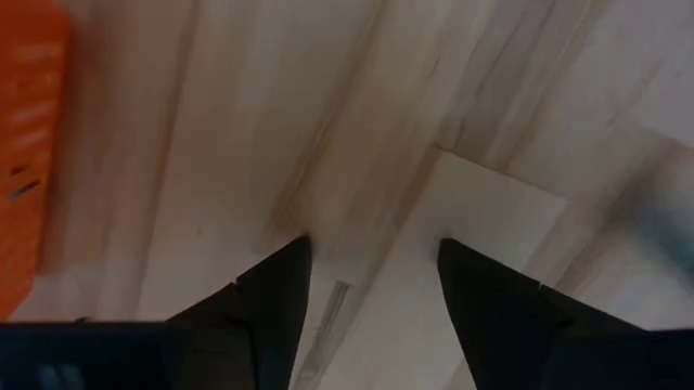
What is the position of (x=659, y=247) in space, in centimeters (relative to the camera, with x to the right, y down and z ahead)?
(9.2, 1.4, 10.2)

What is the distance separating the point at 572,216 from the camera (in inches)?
3.86

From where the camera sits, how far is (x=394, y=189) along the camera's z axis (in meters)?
0.094

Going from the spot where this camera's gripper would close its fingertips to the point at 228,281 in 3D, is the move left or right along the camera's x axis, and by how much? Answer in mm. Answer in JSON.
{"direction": "left", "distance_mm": 47}

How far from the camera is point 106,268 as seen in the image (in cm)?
10.4

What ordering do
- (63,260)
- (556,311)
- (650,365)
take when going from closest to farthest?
1. (650,365)
2. (556,311)
3. (63,260)

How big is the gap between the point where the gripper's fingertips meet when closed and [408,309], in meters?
0.018

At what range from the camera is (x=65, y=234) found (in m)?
0.100

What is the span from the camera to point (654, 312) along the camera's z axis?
0.113m

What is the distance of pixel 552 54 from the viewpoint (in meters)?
0.081

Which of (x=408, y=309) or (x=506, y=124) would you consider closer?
(x=506, y=124)

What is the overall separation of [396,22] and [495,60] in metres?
0.025

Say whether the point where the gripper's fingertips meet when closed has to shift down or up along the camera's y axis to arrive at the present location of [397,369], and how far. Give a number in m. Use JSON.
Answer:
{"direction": "down", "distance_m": 0.041}

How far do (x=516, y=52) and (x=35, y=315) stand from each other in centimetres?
16.1

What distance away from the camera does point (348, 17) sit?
3.05 inches

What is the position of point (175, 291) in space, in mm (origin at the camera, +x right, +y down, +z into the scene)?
(-54, 29, 108)

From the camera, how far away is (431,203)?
0.315 ft

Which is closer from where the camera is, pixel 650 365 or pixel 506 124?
pixel 650 365

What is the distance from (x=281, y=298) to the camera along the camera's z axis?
74 mm

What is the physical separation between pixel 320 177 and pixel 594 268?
87 millimetres

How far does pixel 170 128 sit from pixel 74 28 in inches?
1.12

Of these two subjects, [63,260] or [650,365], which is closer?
[650,365]

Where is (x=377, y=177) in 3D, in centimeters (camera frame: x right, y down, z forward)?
(0.8, -0.6, 9.3)

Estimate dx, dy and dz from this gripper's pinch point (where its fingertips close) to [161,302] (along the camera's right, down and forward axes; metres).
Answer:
(-0.069, 0.014, 0.000)

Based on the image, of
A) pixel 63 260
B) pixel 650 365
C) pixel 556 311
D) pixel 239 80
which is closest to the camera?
pixel 650 365

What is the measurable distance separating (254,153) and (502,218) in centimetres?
7.0

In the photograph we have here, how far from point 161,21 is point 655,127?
0.399 ft
